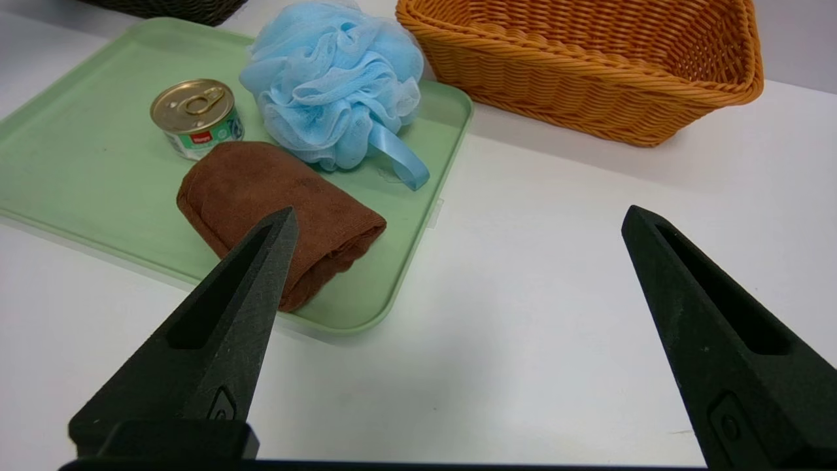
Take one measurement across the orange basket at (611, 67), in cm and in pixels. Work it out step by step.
True size ≈ 25.6 cm
Edge pixels: (435, 73), (762, 73)
Size in the image = 762 - 435 = 327 px
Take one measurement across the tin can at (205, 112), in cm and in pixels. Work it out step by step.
True size ≈ 5.8 cm
Edge pixels: (165, 132), (233, 100)
Size in the image = sqrt((233 - 165)^2 + (132 - 100)^2) = 75 px
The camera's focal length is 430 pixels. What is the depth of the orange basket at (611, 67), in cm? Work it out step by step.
Depth = focal length * true size / size in the image = 430 * 25.6 / 327 = 33.7 cm
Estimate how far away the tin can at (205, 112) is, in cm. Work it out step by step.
Depth = focal length * true size / size in the image = 430 * 5.8 / 75 = 33.3 cm
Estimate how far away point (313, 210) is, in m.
0.27
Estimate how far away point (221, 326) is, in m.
0.07
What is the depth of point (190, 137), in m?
0.33
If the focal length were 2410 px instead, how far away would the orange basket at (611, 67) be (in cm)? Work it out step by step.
Depth = focal length * true size / size in the image = 2410 * 25.6 / 327 = 188.7 cm
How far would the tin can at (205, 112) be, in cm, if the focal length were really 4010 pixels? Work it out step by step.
Depth = focal length * true size / size in the image = 4010 * 5.8 / 75 = 310.1 cm
